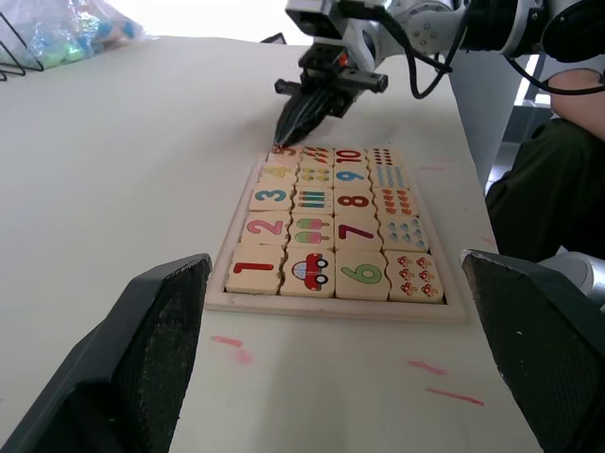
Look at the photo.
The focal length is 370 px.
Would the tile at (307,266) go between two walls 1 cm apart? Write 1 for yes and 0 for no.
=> 0
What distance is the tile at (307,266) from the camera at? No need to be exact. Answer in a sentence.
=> The tile at (307,266) sits about 20 cm away.
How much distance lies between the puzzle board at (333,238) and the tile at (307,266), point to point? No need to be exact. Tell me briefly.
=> Around 3 cm, point to point.
